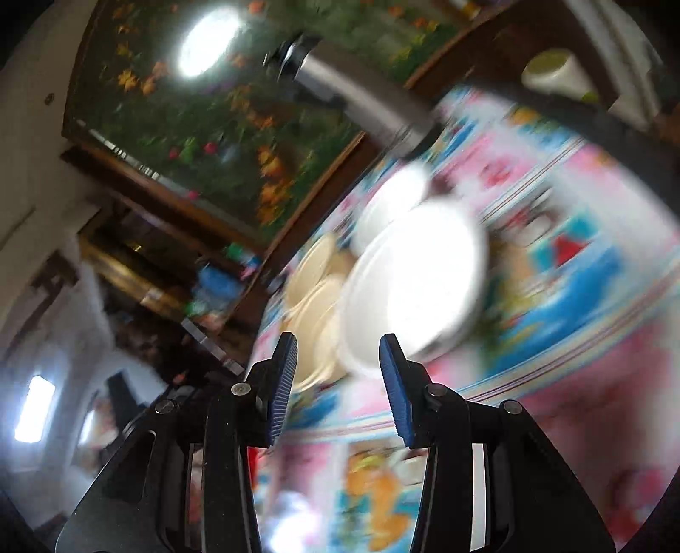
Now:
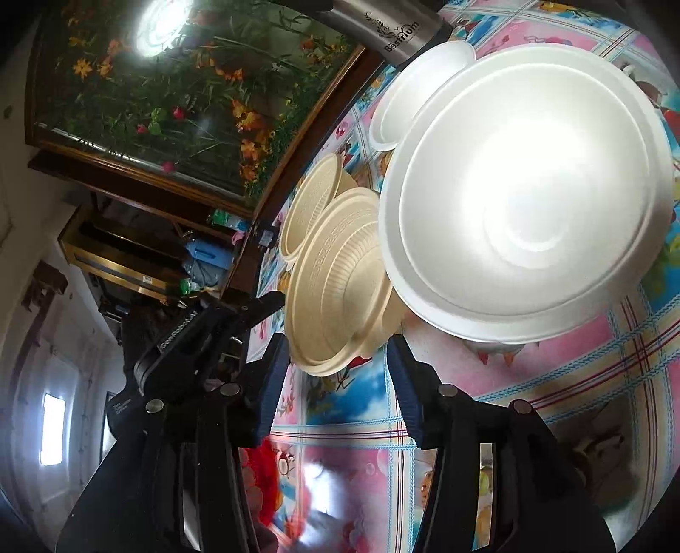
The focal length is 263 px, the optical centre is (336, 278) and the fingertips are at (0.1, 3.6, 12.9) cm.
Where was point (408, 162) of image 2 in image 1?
[362, 275]
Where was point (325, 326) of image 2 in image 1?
[307, 362]
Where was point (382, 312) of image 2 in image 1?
[337, 358]
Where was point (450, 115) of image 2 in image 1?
[388, 250]
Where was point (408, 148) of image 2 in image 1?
[364, 263]
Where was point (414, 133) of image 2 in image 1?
[369, 254]
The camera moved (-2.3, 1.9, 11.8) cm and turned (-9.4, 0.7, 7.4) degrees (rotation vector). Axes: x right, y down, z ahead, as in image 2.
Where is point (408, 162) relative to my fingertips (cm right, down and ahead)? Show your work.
In image 1: (362, 275)
Lens distortion: too large to triangulate
Estimated depth ≈ 14.0 cm
Right of the camera ≈ 4.2 cm
Down from the camera ≈ -6.8 cm
Offset = (right, down, depth) − fingertips = (4.2, -6.8, 14.0) − (0.1, 3.6, 12.9) = (4.1, -10.4, 1.1) cm
If I closed now, would that point be between the fingertips? no
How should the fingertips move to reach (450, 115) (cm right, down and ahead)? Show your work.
In image 1: (388, 250)
Lens distortion: too large to triangulate
Estimated depth ≈ 12.3 cm
Right of the camera ≈ 6.7 cm
Down from the camera ≈ -9.7 cm
Offset = (right, down, depth) − fingertips = (6.7, -9.7, 12.3) − (0.1, 3.6, 12.9) = (6.6, -13.3, -0.6) cm
If I closed now, would that point be between the fingertips? no
